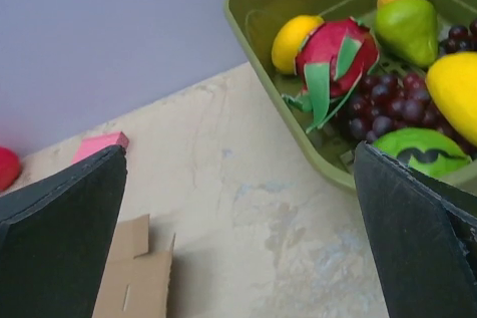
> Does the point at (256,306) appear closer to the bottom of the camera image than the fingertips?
yes
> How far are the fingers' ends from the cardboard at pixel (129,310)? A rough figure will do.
38 centimetres
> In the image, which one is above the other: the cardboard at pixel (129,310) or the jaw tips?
the jaw tips
